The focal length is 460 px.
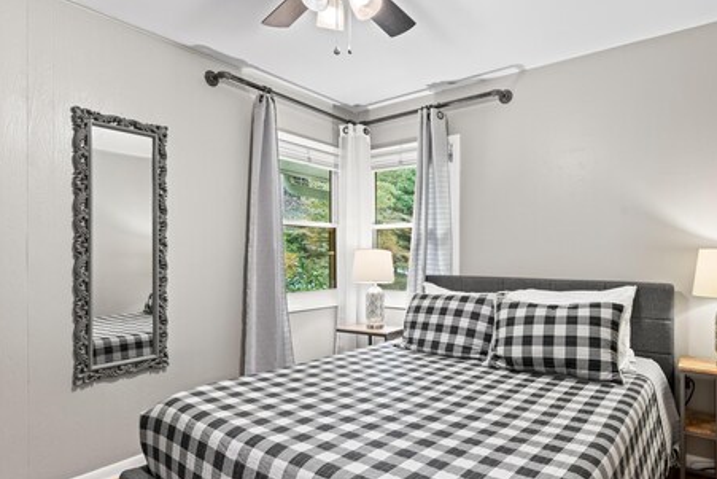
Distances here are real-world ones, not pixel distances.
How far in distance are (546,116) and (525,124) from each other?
0.48ft

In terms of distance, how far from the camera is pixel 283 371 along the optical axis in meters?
2.30

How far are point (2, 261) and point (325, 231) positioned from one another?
7.56 feet

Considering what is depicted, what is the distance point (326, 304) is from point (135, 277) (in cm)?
163

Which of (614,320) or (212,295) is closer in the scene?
(614,320)

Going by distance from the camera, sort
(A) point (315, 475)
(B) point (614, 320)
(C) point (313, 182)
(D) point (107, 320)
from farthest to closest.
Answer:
(C) point (313, 182), (D) point (107, 320), (B) point (614, 320), (A) point (315, 475)

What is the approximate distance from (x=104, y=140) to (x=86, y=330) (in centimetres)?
102

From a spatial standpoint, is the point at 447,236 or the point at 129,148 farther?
the point at 447,236

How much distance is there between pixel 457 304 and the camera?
108 inches

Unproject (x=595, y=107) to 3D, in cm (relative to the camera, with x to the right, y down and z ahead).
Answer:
(152, -84, 290)

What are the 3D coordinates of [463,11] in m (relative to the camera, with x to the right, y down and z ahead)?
(0.57, -1.20, 2.49)

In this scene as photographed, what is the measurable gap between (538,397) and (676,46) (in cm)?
221

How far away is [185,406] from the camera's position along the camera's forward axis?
5.94 ft

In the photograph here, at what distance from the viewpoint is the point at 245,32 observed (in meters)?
2.82

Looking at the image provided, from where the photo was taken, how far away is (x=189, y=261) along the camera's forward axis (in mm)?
3005

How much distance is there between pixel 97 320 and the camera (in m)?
2.59

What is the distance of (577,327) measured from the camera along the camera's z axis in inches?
86.3

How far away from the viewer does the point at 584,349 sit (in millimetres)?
2121

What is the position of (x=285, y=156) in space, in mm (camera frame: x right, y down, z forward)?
(-569, -650, 3772)

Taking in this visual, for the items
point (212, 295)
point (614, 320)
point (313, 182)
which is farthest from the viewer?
point (313, 182)

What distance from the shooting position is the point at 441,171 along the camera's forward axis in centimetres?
347

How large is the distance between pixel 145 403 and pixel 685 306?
3.18 metres

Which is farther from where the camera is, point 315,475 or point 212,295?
point 212,295
